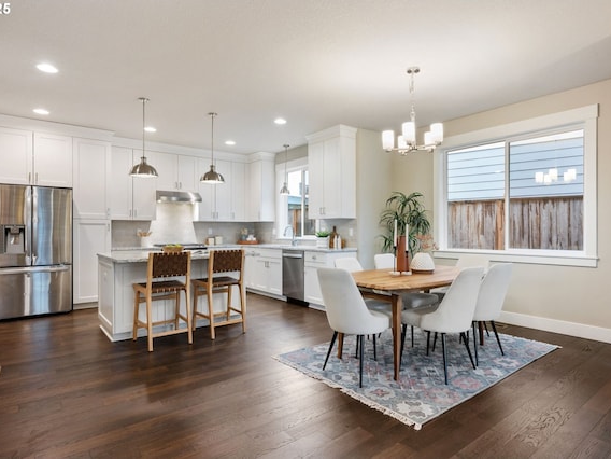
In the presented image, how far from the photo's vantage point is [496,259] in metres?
4.67

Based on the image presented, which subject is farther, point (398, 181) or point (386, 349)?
point (398, 181)

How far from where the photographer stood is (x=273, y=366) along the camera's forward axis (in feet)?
10.4

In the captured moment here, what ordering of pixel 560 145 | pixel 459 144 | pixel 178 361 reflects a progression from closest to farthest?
pixel 178 361, pixel 560 145, pixel 459 144

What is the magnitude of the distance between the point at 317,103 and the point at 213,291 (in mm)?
2546

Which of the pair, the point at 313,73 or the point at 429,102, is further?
the point at 429,102

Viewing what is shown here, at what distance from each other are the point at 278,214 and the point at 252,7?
4.94 meters

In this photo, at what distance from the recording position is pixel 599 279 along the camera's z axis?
12.6 feet

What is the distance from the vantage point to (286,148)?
686 cm

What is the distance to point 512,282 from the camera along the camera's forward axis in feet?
14.9

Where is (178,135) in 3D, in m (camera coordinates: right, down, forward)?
(-2.05, -1.51, 5.95)

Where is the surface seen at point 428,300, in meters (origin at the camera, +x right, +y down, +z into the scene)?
(1.24, 0.71, 3.73)

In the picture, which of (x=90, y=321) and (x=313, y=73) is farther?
(x=90, y=321)

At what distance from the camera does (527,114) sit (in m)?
4.36

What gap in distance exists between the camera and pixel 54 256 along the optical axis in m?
5.08

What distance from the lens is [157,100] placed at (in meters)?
4.33

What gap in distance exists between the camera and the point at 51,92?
13.4 feet

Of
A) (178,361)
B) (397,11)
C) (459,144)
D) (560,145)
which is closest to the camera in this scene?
(397,11)

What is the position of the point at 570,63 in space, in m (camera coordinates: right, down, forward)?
(2.41, -1.51, 3.37)

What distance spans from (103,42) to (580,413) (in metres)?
4.34

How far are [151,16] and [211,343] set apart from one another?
2938mm

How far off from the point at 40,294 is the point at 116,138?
8.54ft

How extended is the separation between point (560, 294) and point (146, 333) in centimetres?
460
